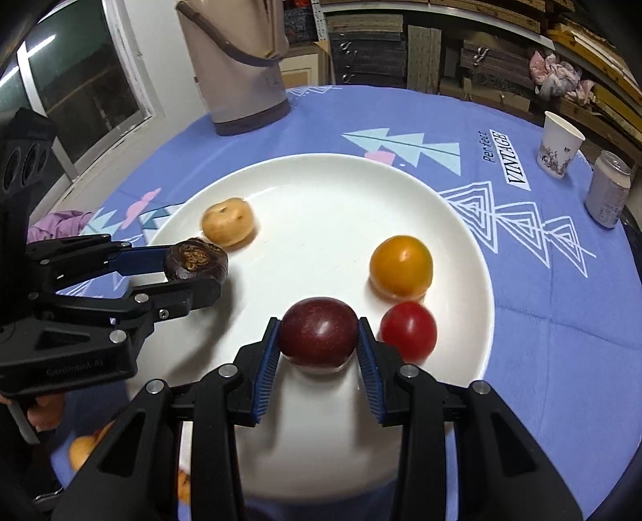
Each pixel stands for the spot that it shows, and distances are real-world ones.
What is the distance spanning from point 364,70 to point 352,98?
0.90m

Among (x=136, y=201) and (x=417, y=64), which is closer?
(x=136, y=201)

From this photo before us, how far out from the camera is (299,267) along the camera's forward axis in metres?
0.18

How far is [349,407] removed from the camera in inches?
4.64

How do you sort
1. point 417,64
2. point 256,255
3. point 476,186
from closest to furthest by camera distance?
point 256,255, point 476,186, point 417,64

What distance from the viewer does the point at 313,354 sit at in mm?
99

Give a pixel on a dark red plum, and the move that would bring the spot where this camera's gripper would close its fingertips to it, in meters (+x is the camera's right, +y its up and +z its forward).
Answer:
(318, 332), offset (-0.001, 0.008, -0.029)

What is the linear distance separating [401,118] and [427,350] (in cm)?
36.3

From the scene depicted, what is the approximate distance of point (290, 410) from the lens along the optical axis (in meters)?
0.12

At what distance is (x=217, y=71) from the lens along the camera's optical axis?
0.937ft

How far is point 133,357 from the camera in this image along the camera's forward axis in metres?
0.07

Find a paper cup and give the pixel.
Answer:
(560, 144)

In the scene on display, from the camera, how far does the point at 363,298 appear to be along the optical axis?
6.16 inches

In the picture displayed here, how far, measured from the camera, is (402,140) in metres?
0.28

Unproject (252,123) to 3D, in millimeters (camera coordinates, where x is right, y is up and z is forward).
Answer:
(-114, 247, 373)

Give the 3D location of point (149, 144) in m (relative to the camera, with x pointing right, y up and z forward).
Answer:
(-0.913, 0.650, 0.993)

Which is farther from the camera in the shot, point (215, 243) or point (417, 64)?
point (417, 64)

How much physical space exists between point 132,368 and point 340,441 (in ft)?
0.34

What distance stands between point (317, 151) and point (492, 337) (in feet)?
0.91
